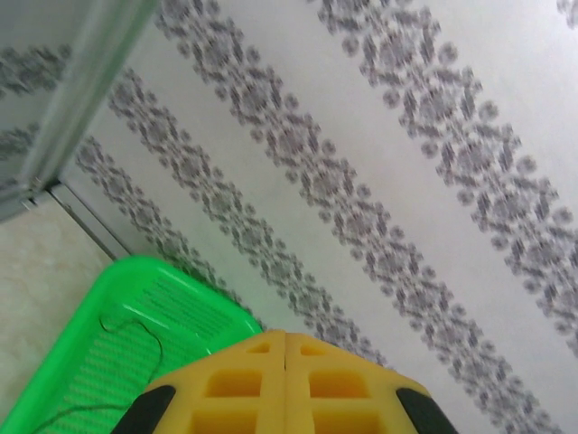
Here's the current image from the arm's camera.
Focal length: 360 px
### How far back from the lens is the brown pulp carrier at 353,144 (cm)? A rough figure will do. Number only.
No brown pulp carrier in this image

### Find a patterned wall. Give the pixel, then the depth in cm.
406,136, 34 cm

